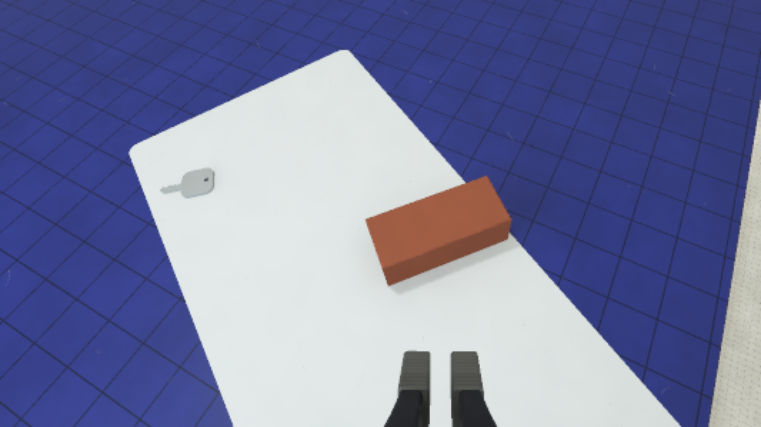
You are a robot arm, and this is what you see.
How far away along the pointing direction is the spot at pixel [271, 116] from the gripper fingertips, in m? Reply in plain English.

Measured along the approach axis, the fingertips are short of the spot at pixel [271, 116] by 0.33 m.

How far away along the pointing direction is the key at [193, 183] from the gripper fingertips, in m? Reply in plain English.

Measured along the approach axis, the fingertips are short of the key at [193, 183] by 0.28 m.

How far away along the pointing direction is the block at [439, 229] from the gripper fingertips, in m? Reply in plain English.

Measured along the approach axis, the fingertips are short of the block at [439, 229] by 0.21 m.

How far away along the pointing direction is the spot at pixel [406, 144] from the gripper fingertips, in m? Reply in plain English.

Measured along the approach axis, the fingertips are short of the spot at pixel [406, 144] by 0.31 m.

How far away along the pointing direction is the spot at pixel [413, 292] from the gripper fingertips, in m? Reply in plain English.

Measured along the approach axis, the fingertips are short of the spot at pixel [413, 292] by 0.22 m.

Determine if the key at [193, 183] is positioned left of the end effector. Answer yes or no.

Yes

